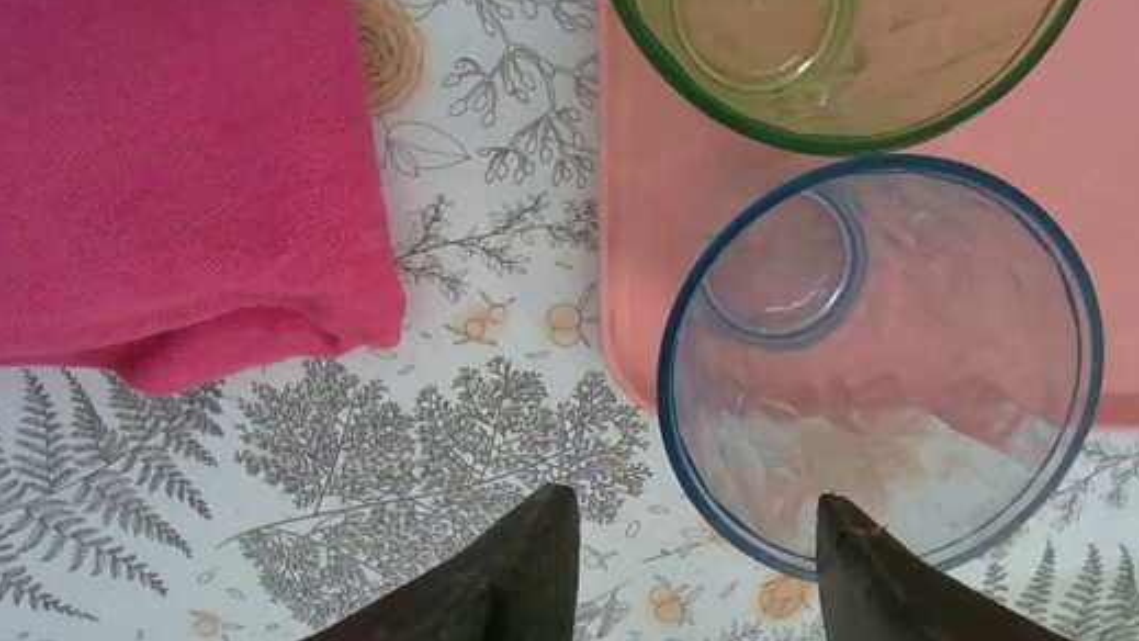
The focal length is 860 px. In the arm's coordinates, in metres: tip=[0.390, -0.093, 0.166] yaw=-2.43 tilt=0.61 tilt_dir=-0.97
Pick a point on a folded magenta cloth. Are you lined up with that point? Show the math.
Folded magenta cloth: pixel (167, 113)
Going straight down, the gripper lands at: (667, 337)
Offset right in the image ≈ -0.137 m
Offset up in the image ≈ 0.072 m
Image right, in the arm's axes = (cos(yaw), sin(yaw)) = (cos(-2.43), sin(-2.43)) = (-0.757, -0.653)
Image up, in the arm's axes = (-sin(yaw), cos(yaw)) = (0.653, -0.757)
Move = offset right × image right + offset up × image up = -0.137 × (-0.757, -0.653) + 0.072 × (0.653, -0.757) = (0.151, 0.035) m
Goal = tip + move = (0.390, -0.093) + (0.151, 0.035) = (0.541, -0.058) m
Distance to move = √(0.151² + 0.035²) = 0.155 m
Lined up (within 0.02 m)? 0.155 ≥ 0.02, so no
